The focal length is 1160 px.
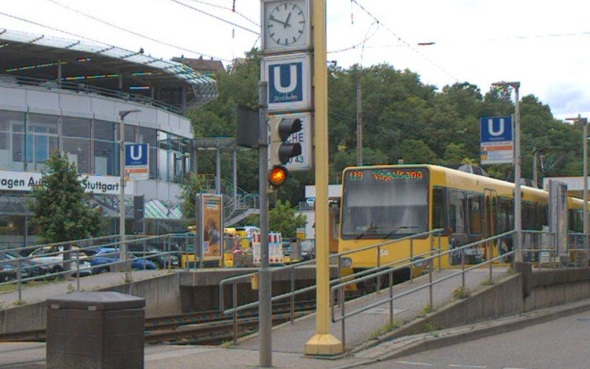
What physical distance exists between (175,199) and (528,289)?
2124 inches

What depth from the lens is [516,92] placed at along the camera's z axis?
26.3m

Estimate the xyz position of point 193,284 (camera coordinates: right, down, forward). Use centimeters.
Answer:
(-258, 242, 2929)

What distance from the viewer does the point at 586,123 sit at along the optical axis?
113ft

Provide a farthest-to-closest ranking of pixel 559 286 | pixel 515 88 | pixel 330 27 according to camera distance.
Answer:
pixel 559 286, pixel 515 88, pixel 330 27

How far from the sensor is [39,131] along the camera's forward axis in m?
65.9

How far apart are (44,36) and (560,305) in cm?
4123

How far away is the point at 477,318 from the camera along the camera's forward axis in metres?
22.1

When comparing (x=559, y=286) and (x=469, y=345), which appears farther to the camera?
(x=559, y=286)

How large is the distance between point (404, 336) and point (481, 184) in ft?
51.5

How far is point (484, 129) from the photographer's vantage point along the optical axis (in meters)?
26.6

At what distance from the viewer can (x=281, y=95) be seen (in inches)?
630

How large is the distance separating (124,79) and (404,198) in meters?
52.7

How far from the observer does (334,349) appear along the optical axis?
15.5 m

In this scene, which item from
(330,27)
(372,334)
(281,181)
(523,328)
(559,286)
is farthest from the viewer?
(559,286)

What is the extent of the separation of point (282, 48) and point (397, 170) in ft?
44.4

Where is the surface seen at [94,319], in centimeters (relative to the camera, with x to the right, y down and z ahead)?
(-203, 130, 1162)

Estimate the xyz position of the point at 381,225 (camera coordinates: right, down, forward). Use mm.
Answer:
(2163, 986, 29165)

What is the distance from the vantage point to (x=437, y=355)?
53.8ft

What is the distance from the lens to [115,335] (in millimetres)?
11660

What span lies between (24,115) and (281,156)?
5334 centimetres

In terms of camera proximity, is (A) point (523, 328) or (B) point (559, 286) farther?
(B) point (559, 286)

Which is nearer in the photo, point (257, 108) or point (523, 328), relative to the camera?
point (257, 108)
